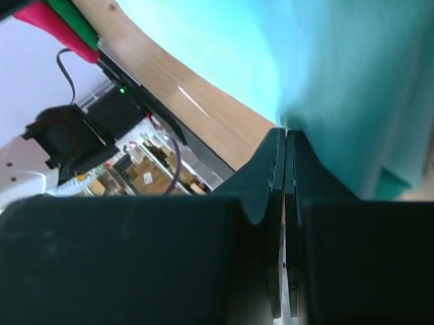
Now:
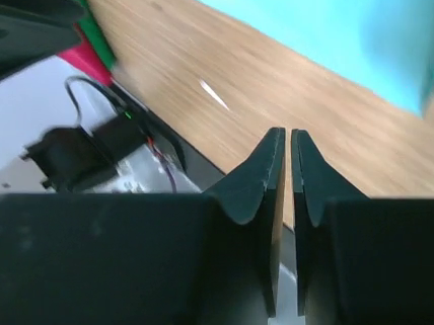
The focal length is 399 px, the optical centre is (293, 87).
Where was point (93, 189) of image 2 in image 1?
[97, 169]
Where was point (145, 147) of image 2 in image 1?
[144, 122]
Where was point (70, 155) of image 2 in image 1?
[65, 137]
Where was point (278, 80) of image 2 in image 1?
[245, 113]
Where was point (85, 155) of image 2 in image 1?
[81, 135]
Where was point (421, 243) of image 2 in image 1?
on the gripper
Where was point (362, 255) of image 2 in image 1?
on the gripper
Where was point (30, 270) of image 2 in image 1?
on the gripper
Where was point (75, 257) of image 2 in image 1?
on the gripper
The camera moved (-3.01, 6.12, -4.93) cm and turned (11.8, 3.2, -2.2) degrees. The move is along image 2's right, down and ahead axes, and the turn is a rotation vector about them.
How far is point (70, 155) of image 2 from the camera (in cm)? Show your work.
Same point in image 1: (65, 137)
Lens distortion: small
Without the rotation = (65, 137) rotated by (-11.8, -3.2, 2.2) degrees = (19, 217)
Shift in y = 217 - 155 = 62 px
Pixels from centre = 217 - 87 = 130 px
Depth = (focal length * move down - pixels from centre * move ahead) / shift = (399 * 6.12 - 130 * (-4.93)) / 62 = (2441.88 - (-640.9)) / 62 = 3082.78 / 62 = 49.7 cm
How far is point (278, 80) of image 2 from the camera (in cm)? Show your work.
Same point in image 1: (245, 113)
Lens distortion: small
Without the rotation = (245, 113) rotated by (-11.8, -3.2, 2.2) degrees = (217, 196)
Shift in y = 196 - 80 = 116 px
Pixels from centre = 196 - 87 = 109 px
Depth = (focal length * move down - pixels from centre * move ahead) / shift = (399 * 6.12 - 109 * (-4.93)) / 116 = (2441.88 - (-537.37)) / 116 = 2979.25 / 116 = 25.7 cm
